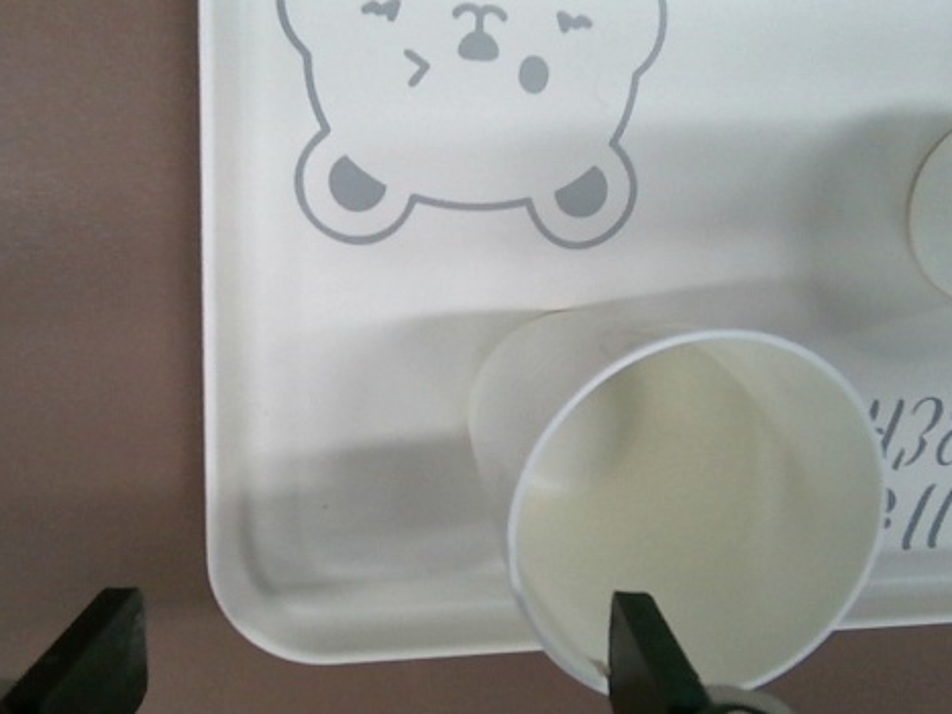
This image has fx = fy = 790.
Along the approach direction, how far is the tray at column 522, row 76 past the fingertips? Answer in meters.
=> 0.058 meters
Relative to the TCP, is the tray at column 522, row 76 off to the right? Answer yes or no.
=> Yes
